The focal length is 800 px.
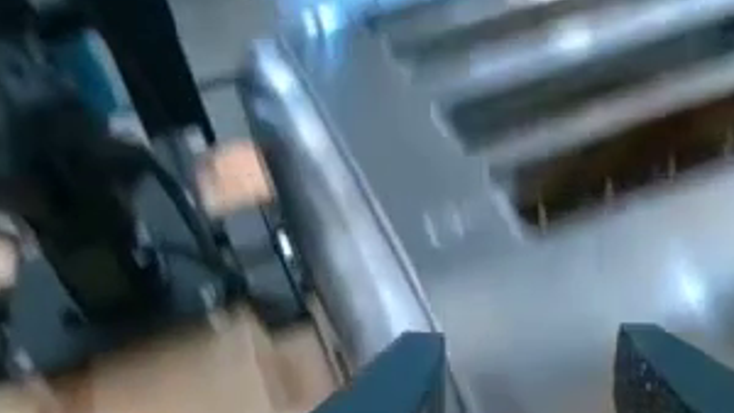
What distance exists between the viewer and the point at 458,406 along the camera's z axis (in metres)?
0.216

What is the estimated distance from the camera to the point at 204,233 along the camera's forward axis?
51.2cm

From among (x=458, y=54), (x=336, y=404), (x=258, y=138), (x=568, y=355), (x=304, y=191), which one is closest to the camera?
(x=336, y=404)

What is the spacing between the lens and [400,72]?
1.034ft

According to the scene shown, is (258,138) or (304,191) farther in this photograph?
(258,138)

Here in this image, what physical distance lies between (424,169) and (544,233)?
0.049m

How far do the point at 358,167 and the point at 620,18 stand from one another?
5.27 inches

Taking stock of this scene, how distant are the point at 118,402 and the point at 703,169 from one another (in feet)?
1.169

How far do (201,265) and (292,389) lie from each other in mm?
105

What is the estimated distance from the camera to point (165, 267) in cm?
50.7

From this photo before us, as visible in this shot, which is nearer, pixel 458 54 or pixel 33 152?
pixel 458 54

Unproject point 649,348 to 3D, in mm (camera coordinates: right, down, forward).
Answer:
(34, 17, 92)

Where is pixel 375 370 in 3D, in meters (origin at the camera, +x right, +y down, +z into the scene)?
(0.001, 0.018, 0.088)

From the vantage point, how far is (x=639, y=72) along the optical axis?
0.951 feet

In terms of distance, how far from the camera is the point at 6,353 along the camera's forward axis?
492 millimetres

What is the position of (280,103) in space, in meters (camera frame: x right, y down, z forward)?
(-0.034, -0.042, 0.330)

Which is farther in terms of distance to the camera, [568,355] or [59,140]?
[59,140]

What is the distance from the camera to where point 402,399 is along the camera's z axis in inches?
3.12

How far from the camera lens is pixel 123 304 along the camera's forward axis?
1.617 feet

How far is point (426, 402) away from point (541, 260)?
153 mm

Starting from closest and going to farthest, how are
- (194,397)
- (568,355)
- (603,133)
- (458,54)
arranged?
(568,355) → (603,133) → (458,54) → (194,397)

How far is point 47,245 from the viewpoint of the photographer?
0.466m

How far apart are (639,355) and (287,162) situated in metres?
0.229
